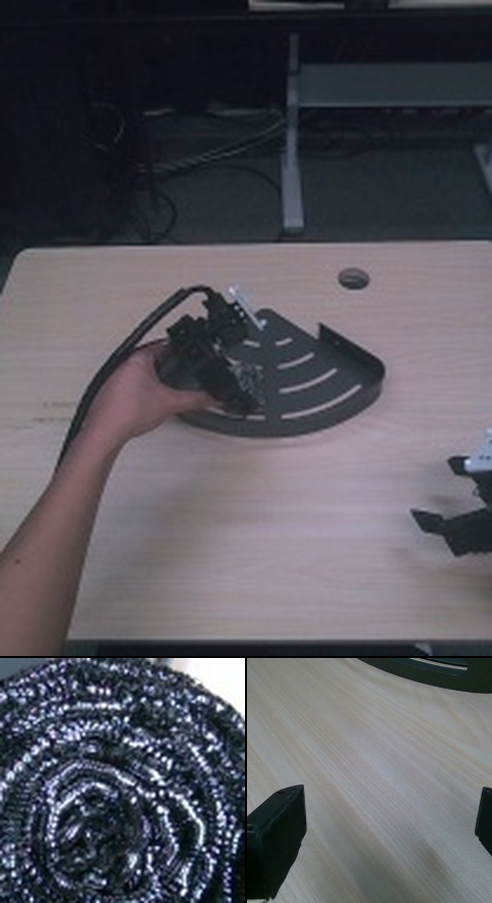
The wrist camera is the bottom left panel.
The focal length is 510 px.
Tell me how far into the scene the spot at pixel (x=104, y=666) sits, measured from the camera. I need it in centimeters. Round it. 8
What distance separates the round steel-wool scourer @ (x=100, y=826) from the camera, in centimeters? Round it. 8
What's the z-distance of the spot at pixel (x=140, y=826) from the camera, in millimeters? 80
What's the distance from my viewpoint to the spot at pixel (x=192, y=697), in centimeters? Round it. 8
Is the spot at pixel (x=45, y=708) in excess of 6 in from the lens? nope
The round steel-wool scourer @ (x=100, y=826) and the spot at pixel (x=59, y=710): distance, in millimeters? 19
